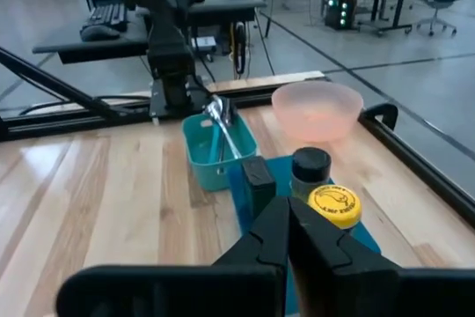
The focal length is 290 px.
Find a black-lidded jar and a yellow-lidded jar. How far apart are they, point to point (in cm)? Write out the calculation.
Black-lidded jar: at (310, 158), depth ≈ 32.7 cm
Yellow-lidded jar: at (334, 201), depth ≈ 26.2 cm
Difference across the image ≈ 4.1 cm
Depth difference = 32.7 - 26.2 = 6.5 cm
Distance = sqrt(difference across the image^2 + depth difference^2) = sqrt(4.1^2 + 6.5^2) = 7.7 cm
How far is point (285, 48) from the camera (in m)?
4.041
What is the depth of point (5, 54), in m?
0.498
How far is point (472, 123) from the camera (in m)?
2.342
